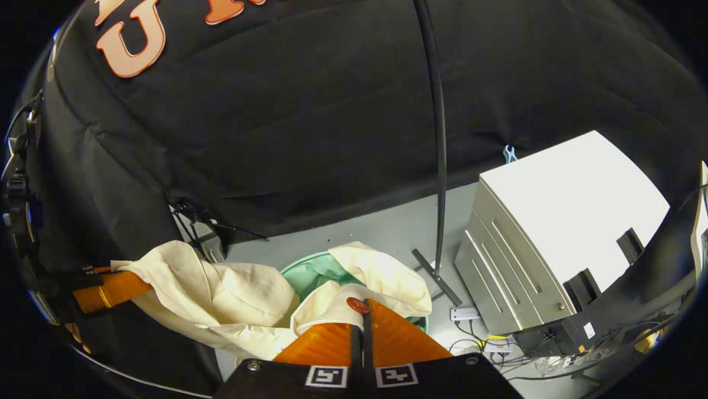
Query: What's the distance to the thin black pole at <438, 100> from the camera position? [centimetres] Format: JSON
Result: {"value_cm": 31.6}
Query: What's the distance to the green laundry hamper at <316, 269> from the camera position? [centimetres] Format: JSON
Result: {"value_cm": 54.3}
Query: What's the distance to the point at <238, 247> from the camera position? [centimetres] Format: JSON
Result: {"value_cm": 120.6}
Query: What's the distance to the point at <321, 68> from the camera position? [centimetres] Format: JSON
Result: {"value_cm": 63.4}
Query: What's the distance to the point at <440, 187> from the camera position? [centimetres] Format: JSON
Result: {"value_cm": 48.5}
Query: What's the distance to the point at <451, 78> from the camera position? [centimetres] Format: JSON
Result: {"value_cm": 73.5}
